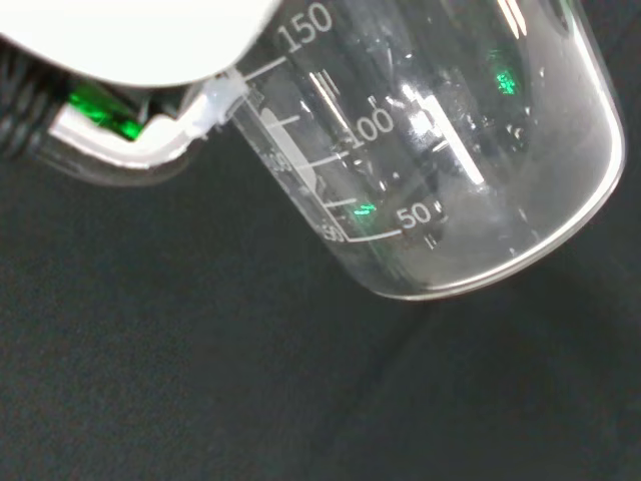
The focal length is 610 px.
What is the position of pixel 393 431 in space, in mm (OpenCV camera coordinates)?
(35, 96, 309)

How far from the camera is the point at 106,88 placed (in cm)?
12.8

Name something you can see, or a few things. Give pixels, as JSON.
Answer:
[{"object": "held beaker", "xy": [441, 149]}]

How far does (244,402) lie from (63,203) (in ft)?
0.371

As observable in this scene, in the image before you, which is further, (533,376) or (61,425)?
(533,376)

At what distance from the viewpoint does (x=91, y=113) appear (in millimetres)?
128

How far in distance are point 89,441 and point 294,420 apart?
0.291 ft

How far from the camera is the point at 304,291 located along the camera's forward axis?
27.6cm

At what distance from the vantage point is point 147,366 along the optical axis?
0.248 meters

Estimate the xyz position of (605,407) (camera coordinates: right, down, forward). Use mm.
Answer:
(173, 102, 379)

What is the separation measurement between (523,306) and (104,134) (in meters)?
0.266

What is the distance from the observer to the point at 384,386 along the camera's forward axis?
304 millimetres

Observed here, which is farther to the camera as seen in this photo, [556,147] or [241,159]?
[241,159]

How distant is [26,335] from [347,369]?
0.458ft

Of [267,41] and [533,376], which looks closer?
[267,41]

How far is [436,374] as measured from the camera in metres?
0.318

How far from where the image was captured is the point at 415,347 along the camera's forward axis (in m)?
0.309

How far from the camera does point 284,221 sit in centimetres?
26.6
